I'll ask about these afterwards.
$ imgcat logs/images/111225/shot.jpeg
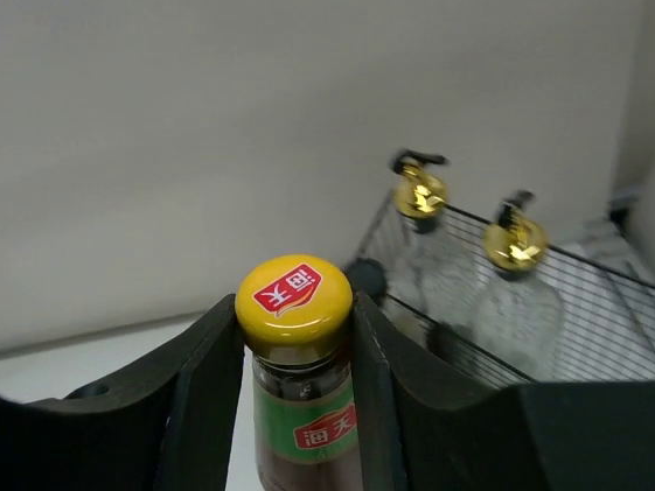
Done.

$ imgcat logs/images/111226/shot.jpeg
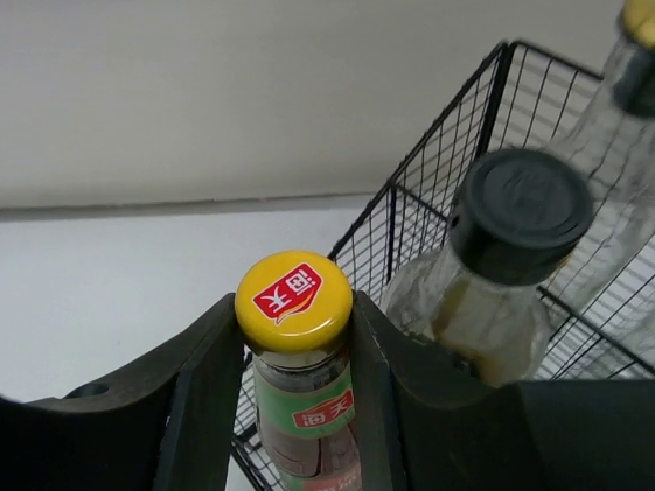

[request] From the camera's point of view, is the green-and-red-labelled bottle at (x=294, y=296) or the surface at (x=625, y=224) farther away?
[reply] That's the surface at (x=625, y=224).
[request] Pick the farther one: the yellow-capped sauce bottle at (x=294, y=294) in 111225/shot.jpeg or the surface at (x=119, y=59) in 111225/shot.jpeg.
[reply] The surface at (x=119, y=59) in 111225/shot.jpeg, I'd say.
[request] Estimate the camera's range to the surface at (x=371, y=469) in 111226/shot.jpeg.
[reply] About 9.0 centimetres.
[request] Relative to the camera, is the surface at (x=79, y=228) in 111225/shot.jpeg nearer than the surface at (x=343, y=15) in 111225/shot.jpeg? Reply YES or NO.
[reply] NO
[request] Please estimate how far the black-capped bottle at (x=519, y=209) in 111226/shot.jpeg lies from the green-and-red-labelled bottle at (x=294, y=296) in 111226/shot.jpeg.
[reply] 6.1 centimetres or so.
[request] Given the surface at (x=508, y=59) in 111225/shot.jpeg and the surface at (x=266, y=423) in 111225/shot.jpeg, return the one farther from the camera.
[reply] The surface at (x=508, y=59) in 111225/shot.jpeg.
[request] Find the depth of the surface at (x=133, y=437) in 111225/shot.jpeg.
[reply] Roughly 5.7 centimetres.
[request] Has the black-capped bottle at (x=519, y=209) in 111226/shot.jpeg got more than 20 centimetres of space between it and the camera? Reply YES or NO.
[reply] NO
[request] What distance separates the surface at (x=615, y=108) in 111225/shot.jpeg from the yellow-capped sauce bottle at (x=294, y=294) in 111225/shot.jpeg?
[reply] Estimated: 54.3 centimetres.
